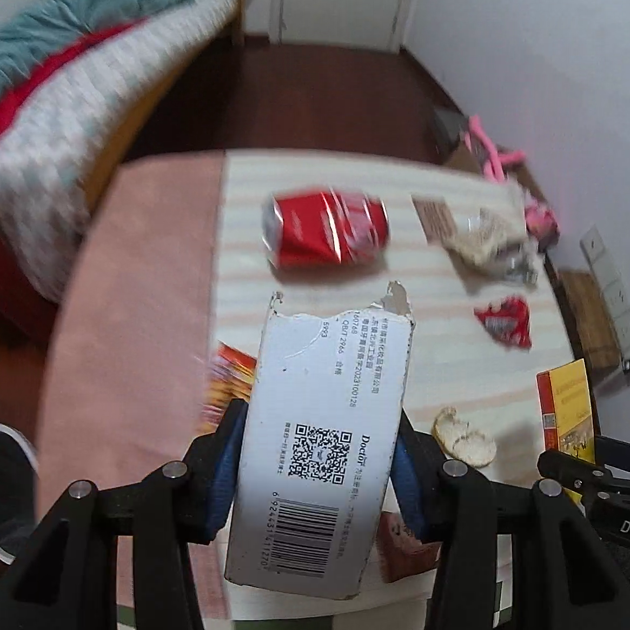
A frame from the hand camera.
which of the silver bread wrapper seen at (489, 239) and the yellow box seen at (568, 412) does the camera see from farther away silver bread wrapper
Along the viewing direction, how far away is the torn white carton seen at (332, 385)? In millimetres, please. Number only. 95
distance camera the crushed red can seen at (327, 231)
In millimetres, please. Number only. 278
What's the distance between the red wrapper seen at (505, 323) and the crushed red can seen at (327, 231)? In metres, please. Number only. 0.188
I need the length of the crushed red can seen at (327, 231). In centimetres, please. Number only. 10.9
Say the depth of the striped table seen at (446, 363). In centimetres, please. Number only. 28.3
